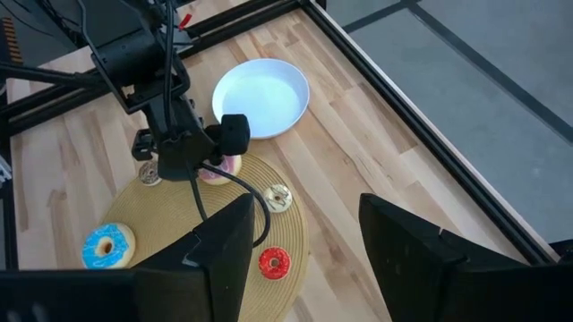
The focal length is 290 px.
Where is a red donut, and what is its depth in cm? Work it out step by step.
Pixel: (273, 259)
Edge pixels: (274, 247), (274, 279)
Size in the image = 279 - 247 = 32 px
True size ≈ 4.6 cm
Distance from the camera = focal length × true size / size in the image = 290 × 4.6 / 32 = 41.7 cm
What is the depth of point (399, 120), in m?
0.553
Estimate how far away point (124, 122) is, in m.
0.612
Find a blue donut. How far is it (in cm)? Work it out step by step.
Pixel: (96, 260)
Edge pixels: (82, 258), (124, 236)
Size in the image = √((124 - 82)² + (258 - 236)²) = 47 px
True size ≈ 7.2 cm
Distance from the camera = focal length × true size / size in the image = 290 × 7.2 / 47 = 44.4 cm
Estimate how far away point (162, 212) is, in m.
0.512
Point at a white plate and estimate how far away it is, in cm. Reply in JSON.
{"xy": [261, 89], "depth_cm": 61.4}
